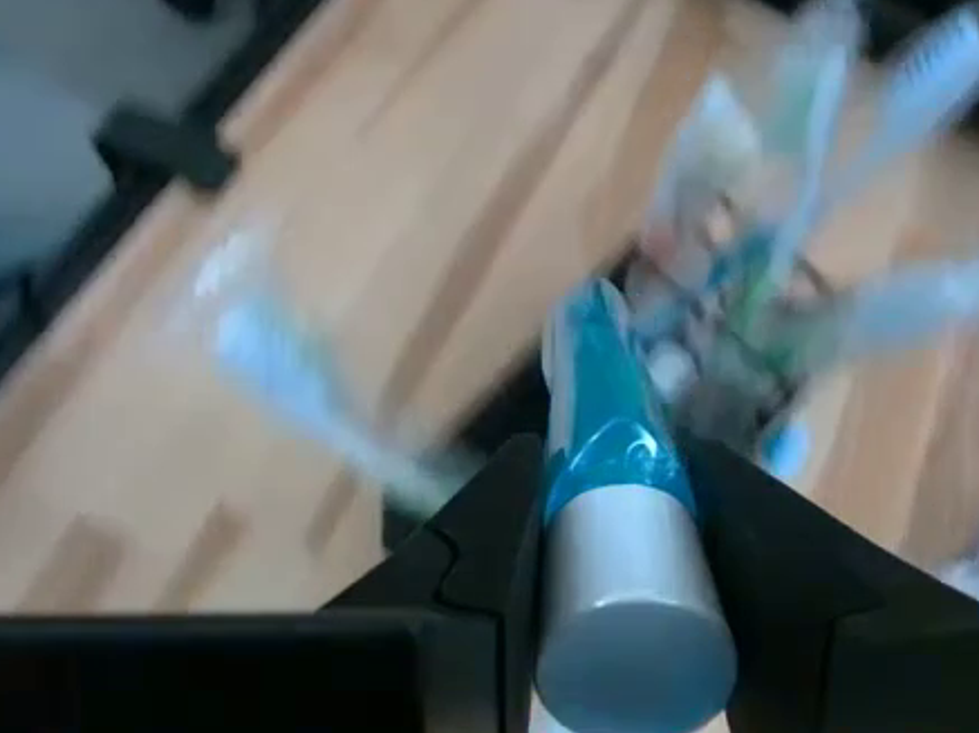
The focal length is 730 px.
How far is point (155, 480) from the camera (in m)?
0.280
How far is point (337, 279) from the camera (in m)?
0.321
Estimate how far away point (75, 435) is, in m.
0.281
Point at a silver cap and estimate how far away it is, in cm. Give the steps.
Position in the image: (639, 651)
Edges: (545, 613), (720, 613)
Size in the image = 720 - 545 = 175 px
Actual size ~ 1.9 cm
Distance from the camera = focal length * actual size / size in the image = 730 * 1.9 / 175 = 7.9 cm
